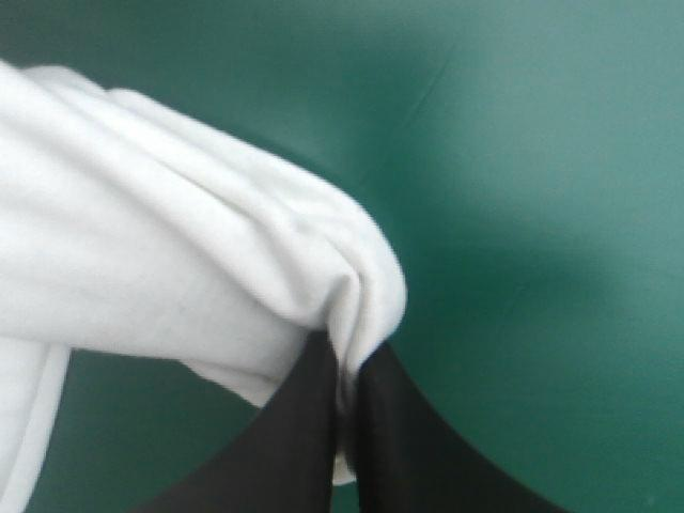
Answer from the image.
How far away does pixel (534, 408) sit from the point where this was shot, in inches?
5
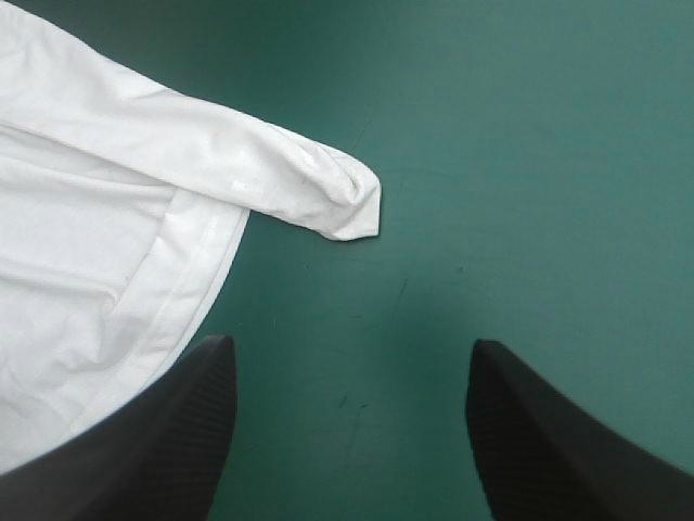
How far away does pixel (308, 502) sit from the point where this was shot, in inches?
13
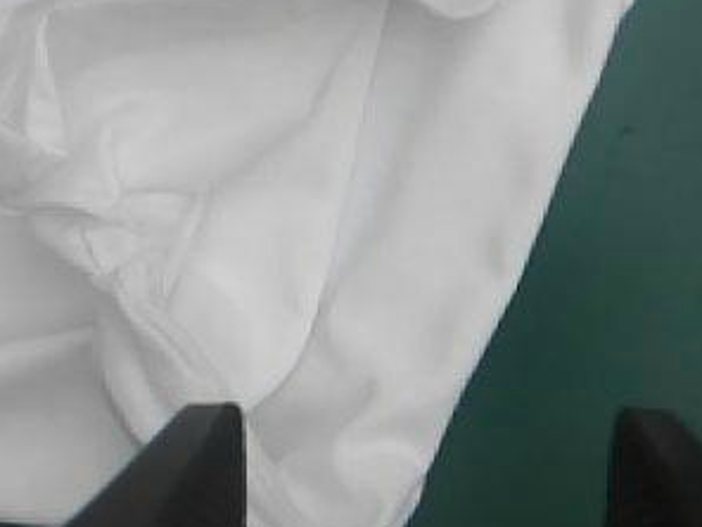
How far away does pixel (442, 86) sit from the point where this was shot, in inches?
11
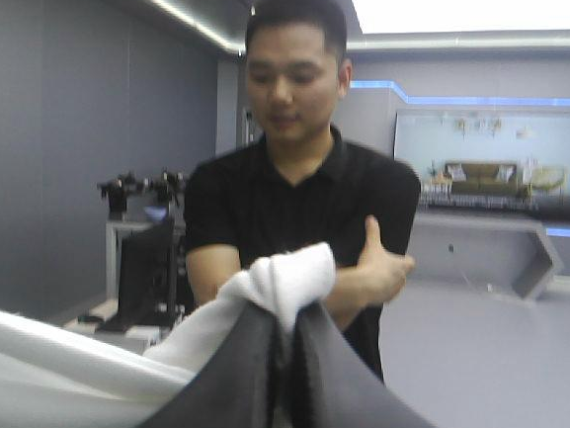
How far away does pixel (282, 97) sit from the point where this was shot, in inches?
30
